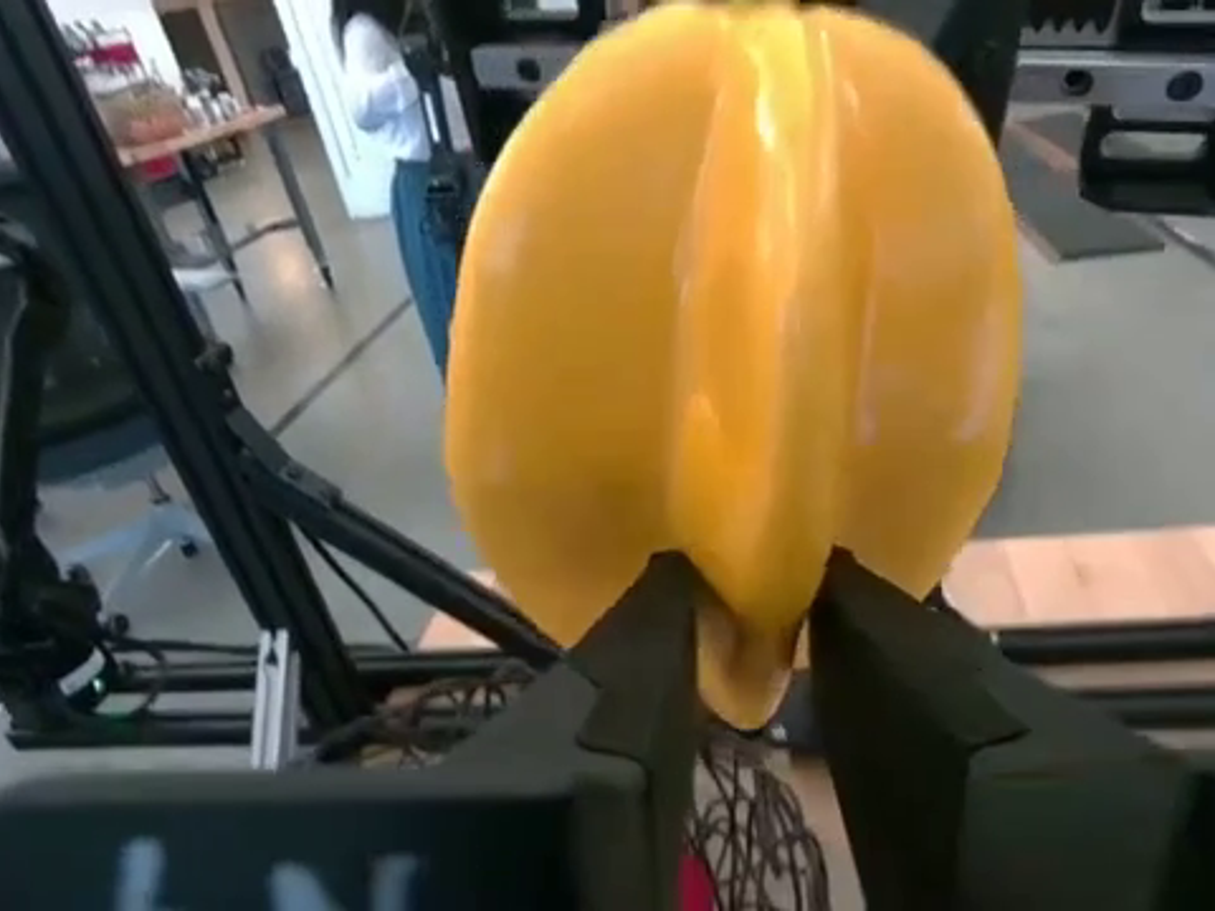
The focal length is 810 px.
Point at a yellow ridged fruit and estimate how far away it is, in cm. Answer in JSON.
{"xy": [732, 375], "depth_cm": 8.9}
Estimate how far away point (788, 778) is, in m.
0.495
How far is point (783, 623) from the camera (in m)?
0.094
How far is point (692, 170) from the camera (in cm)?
8.9
